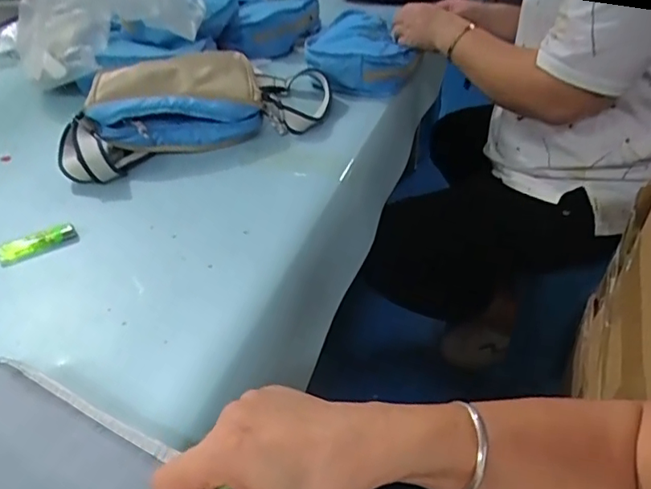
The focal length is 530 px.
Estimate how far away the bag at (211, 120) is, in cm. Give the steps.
Edges: (59, 142), (326, 75)
Actual size ≈ 37.5 cm
Size in the image = √((326 - 59)² + (142 - 75)²) = 275 px
Distance = focal length × actual size / size in the image = 530 × 37.5 / 275 = 72.3 cm
